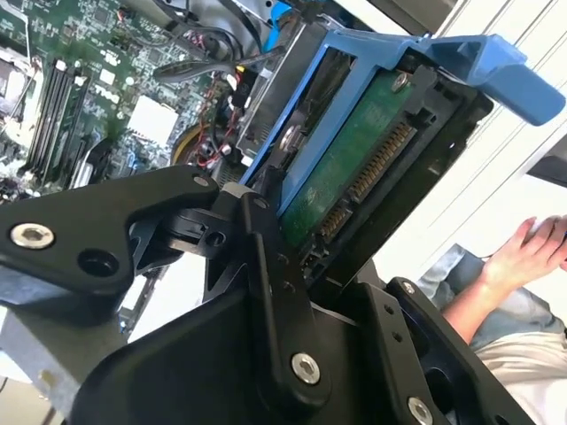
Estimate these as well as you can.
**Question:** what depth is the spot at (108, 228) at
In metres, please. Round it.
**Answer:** 0.07 metres

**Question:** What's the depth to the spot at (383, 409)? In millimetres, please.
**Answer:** 71 millimetres

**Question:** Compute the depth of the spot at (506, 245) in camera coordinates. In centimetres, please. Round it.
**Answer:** 62 centimetres

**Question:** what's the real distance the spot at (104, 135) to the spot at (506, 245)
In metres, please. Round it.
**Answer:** 0.66 metres

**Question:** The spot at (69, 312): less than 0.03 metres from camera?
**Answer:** no

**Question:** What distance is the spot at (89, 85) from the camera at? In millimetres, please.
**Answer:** 378 millimetres

